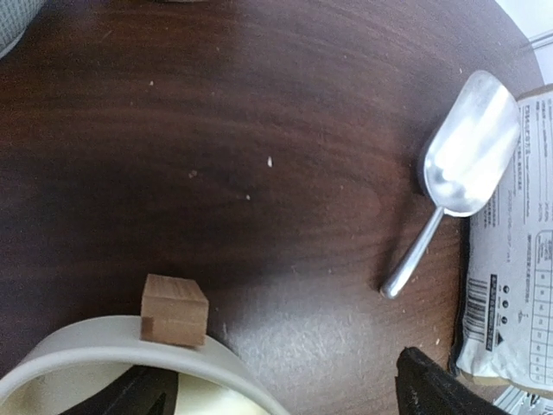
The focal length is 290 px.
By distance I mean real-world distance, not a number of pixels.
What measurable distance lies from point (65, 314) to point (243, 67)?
0.491 ft

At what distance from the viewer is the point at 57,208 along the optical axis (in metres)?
0.101

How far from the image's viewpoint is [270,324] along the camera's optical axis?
14.1 cm

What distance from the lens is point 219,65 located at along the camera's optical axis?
0.135m

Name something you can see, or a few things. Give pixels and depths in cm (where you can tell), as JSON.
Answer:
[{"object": "metal scoop", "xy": [462, 156], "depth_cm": 16.8}, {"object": "cream bowl", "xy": [112, 351]}]

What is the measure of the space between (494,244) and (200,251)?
19.8 cm

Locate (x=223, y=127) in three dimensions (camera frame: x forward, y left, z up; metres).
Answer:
(0.135, 0.030, 0.043)

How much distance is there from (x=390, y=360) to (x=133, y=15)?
0.265 metres

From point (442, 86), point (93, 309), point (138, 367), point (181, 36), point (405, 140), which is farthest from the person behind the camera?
point (442, 86)

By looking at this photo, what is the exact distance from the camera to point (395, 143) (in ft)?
0.610

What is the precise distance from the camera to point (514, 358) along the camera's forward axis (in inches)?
5.82

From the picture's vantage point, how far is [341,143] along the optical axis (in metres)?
0.165

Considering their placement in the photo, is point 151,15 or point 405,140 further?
point 405,140

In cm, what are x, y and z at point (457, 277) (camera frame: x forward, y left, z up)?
(21.5, -14.7, -5.2)

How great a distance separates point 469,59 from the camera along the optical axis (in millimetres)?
259

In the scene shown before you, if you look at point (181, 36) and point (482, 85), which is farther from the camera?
point (482, 85)

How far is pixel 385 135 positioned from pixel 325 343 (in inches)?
5.40

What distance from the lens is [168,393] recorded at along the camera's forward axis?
86 millimetres
